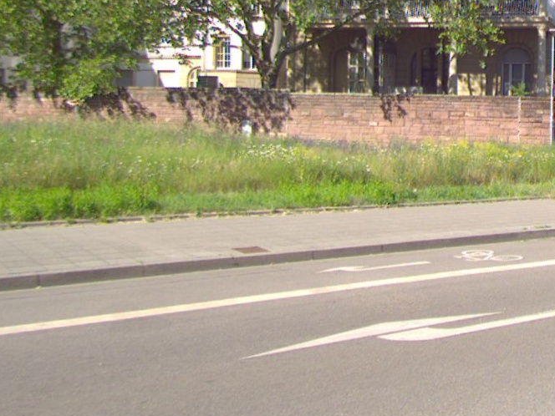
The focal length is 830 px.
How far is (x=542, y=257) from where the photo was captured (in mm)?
9839

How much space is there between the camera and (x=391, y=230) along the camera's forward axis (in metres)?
11.5

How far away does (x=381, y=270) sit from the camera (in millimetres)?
9169

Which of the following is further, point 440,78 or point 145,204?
point 440,78

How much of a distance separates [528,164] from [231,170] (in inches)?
284

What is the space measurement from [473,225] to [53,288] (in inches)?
231

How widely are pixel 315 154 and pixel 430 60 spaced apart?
31.3 metres

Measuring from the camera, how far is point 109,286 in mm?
8620

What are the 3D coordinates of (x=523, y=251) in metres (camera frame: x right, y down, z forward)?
(3.14, 0.57, 10.37)

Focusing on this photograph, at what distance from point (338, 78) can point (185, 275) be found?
37.9 m

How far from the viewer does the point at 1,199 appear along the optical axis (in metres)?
12.1

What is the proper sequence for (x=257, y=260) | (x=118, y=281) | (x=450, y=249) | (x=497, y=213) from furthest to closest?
(x=497, y=213) → (x=450, y=249) → (x=257, y=260) → (x=118, y=281)

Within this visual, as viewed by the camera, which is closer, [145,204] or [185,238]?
[185,238]

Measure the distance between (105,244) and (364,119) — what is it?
21.9 meters

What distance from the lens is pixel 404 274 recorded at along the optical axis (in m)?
8.92

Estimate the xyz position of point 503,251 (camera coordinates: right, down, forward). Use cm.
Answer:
(290, 56, 1046)

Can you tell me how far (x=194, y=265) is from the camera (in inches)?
375

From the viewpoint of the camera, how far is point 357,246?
34.4ft

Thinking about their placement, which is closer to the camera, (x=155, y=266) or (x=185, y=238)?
(x=155, y=266)

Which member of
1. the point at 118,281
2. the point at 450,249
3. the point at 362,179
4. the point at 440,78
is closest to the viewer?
the point at 118,281

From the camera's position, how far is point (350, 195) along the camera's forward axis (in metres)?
14.0

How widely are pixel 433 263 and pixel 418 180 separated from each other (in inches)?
285

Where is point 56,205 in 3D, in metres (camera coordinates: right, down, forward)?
(-2.80, -0.05, 11.94)
